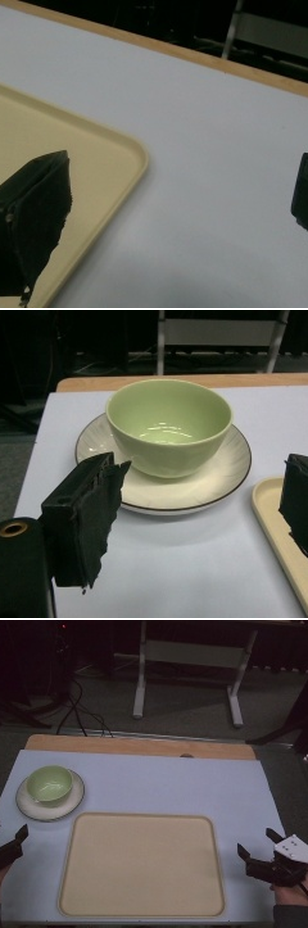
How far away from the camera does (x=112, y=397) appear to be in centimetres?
28.1

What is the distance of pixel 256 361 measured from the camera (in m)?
2.113

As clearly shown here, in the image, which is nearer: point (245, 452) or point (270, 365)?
point (245, 452)

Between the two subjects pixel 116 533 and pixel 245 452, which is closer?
pixel 116 533

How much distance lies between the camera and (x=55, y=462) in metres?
0.318

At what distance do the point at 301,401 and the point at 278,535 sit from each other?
0.284m

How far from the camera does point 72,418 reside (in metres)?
0.385

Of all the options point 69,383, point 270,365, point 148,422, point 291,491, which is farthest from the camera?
point 270,365

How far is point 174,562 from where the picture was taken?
0.747 feet

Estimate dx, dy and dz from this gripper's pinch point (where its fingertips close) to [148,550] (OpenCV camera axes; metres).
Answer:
(-0.023, 0.065, 0.123)

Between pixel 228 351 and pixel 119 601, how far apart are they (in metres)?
2.312

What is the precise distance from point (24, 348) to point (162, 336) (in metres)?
0.739

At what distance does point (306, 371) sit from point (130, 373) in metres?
1.338

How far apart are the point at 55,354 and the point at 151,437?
1294 millimetres

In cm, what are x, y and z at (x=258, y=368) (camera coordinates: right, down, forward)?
(78.3, -71.6, 202.8)

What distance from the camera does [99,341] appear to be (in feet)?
5.921

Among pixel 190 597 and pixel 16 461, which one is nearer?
pixel 190 597

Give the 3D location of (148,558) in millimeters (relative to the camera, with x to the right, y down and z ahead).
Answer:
(-4, 78, 230)

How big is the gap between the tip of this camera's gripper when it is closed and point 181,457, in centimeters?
12.6

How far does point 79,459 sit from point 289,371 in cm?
219.6

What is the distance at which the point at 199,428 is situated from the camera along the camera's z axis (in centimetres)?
31.3

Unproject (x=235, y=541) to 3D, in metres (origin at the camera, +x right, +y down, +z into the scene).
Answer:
(0.072, 0.069, 0.242)

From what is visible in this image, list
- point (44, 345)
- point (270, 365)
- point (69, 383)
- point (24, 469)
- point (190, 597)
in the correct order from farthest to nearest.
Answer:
point (270, 365) > point (44, 345) > point (24, 469) > point (69, 383) > point (190, 597)

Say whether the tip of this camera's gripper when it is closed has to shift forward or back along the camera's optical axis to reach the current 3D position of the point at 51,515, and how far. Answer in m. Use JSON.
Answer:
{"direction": "back", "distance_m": 0.043}

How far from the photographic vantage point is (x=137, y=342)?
195.4 cm

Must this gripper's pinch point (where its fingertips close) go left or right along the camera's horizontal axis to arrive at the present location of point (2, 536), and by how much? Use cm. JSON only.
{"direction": "left", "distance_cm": 5.2}

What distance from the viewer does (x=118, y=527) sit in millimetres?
253
